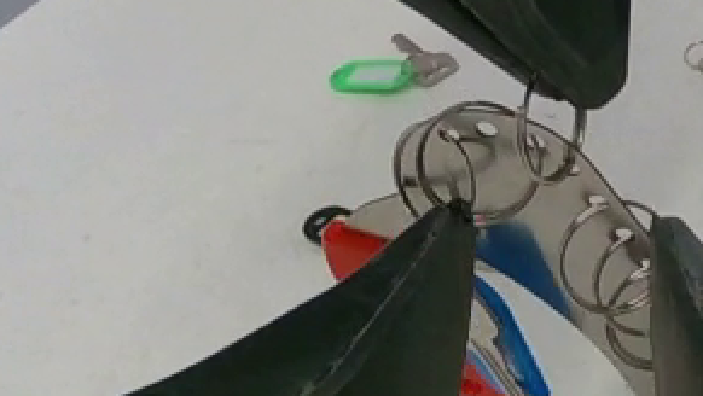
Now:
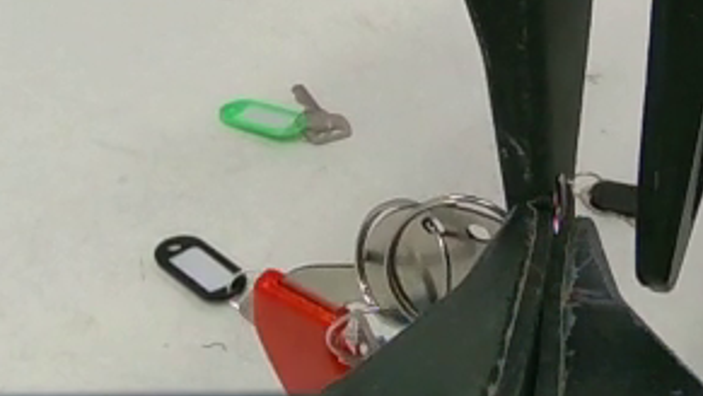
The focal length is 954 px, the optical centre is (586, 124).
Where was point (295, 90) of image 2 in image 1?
[395, 39]
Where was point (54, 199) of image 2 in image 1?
[203, 203]
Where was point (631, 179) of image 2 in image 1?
out of view
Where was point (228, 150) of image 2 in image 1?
[347, 115]
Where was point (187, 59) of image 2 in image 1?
[288, 39]
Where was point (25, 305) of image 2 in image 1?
[202, 307]
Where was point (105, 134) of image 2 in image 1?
[232, 130]
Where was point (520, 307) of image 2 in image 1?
on the gripper
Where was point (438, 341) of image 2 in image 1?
on the gripper
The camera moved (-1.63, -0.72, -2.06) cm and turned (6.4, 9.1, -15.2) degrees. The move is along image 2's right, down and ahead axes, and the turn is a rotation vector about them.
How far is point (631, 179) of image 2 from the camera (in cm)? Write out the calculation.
Same point in image 1: out of view, so can't triangulate
Depth by eye ~ 50.3 cm
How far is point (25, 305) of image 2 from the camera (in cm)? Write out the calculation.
Same point in image 1: (202, 307)
Lens distortion: too large to triangulate
Depth by eye ~ 38.9 cm
